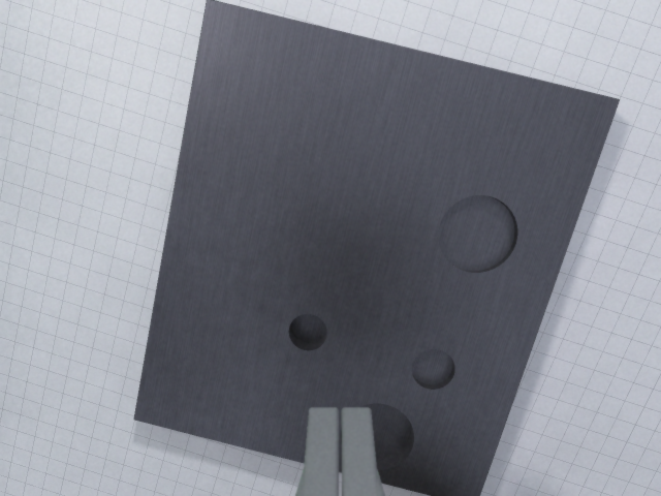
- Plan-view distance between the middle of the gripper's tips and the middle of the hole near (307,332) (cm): 1.7
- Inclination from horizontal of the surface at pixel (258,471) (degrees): 0
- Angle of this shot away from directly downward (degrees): 10
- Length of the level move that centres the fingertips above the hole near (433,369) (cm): 4.4
